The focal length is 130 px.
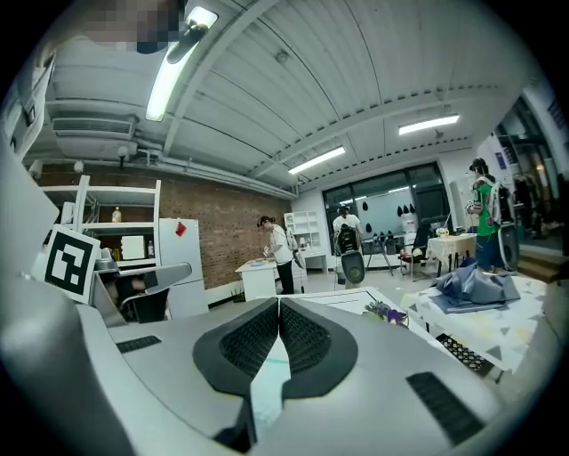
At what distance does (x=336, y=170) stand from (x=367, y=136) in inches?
56.61

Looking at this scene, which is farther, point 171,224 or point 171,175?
point 171,175

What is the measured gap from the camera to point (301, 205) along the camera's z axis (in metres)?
4.345

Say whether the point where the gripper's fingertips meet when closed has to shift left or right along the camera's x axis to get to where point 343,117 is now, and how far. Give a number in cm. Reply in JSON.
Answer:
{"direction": "right", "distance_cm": 101.5}

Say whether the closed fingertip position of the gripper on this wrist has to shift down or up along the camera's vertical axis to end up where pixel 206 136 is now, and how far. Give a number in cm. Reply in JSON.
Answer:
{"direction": "up", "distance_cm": 161.8}

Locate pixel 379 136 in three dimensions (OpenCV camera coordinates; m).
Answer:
(1.998, -1.939, 2.008)

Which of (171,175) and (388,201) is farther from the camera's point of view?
(388,201)

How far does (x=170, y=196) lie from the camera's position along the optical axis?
6.167ft

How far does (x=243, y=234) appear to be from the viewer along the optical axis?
2.982 m

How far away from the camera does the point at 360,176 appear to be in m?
3.332

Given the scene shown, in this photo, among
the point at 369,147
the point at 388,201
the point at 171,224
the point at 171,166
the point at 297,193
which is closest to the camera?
the point at 171,224

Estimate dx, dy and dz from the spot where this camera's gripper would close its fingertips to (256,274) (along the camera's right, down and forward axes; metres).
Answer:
(-0.341, 0.558, 1.753)

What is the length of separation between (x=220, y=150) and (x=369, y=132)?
111.90 inches

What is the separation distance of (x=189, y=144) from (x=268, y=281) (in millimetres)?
2640

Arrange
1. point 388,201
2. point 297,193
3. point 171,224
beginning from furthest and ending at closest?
point 297,193, point 388,201, point 171,224

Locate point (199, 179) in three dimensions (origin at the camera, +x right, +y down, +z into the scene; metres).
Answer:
(-1.614, -1.051, 2.326)

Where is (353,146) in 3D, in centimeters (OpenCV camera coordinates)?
(157.6, -185.9, 240.2)

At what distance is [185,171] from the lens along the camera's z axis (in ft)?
6.240

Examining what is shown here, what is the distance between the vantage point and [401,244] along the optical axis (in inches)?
107.84

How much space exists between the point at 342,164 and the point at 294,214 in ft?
6.266

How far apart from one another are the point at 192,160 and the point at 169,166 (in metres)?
0.668

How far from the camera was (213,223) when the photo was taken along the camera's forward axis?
2.475 metres

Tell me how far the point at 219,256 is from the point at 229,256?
23.8 centimetres

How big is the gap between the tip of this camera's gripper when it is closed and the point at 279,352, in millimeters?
301

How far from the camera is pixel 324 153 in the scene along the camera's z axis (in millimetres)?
2150

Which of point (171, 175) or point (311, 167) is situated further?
point (311, 167)

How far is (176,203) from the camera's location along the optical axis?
195.7 cm
